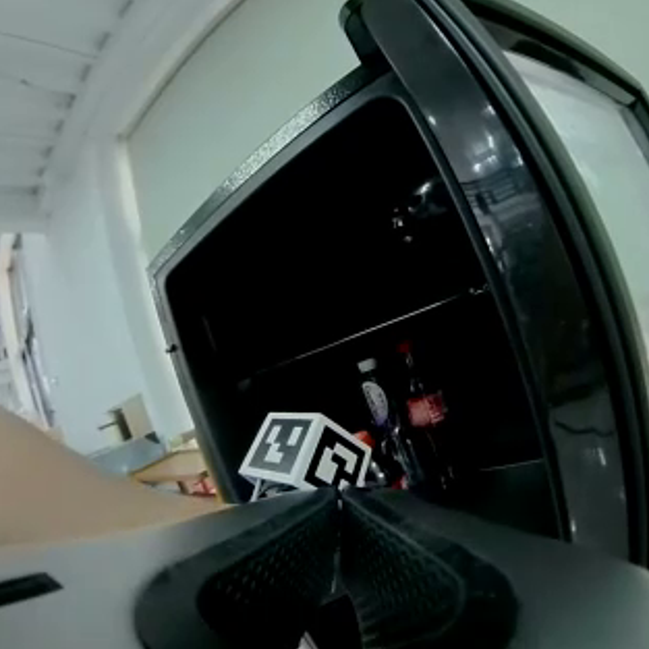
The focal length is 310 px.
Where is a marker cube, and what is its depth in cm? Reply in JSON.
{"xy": [305, 459], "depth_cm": 23.5}
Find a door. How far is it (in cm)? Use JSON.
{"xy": [623, 293], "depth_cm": 9.2}
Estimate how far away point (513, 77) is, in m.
0.10
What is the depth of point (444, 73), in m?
0.11
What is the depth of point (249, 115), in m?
1.13
